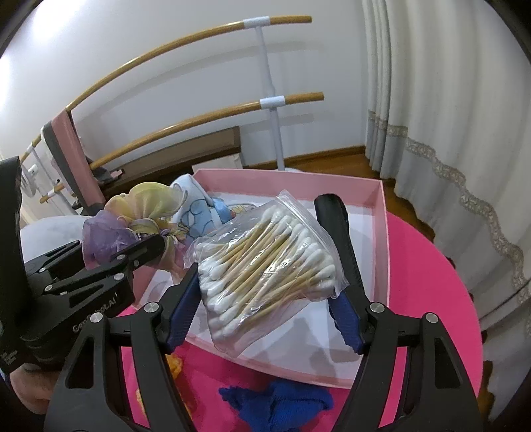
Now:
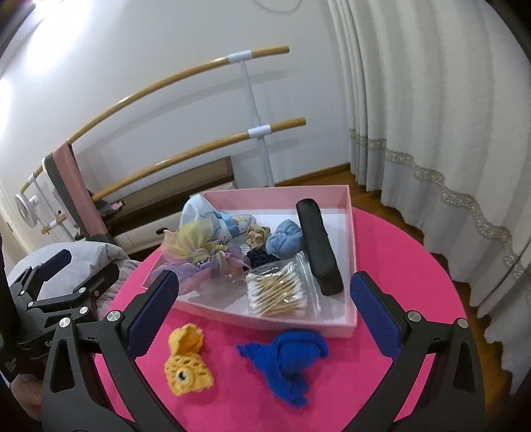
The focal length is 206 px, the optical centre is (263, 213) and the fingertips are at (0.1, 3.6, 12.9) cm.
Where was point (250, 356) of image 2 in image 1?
[236, 408]
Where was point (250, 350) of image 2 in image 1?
[236, 399]
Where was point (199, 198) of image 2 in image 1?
[189, 180]
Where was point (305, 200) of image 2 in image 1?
[328, 196]
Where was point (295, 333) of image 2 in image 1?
[295, 388]
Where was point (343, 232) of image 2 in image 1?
[369, 241]
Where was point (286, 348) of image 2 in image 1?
[282, 406]
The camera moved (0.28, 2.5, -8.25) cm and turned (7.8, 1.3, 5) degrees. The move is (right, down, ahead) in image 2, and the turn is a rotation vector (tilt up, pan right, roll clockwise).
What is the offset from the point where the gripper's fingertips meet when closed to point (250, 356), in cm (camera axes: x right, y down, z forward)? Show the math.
In image 1: (236, 408)
Lens distortion: too large to triangulate
Estimated depth ≈ 16.7 cm
Right of the camera ≈ -1.3 cm
Down from the camera ≈ 14.1 cm
From the fingertips = (right, down, depth) - fingertips = (-1.3, 14.1, 16.7) - (0.1, 3.6, 12.9) = (-1.4, 10.5, 3.8) cm
Would the fingertips close on that exact spot? no
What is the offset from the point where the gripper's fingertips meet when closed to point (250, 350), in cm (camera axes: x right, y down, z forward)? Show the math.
In image 1: (236, 399)
Lens distortion: too large to triangulate
Estimated depth ≈ 17.3 cm
Right of the camera ≈ -1.3 cm
Down from the camera ≈ 13.7 cm
From the fingertips = (right, down, depth) - fingertips = (-1.3, 13.7, 17.3) - (0.1, 3.6, 12.9) = (-1.4, 10.1, 4.4) cm
Would the fingertips close on that exact spot? no
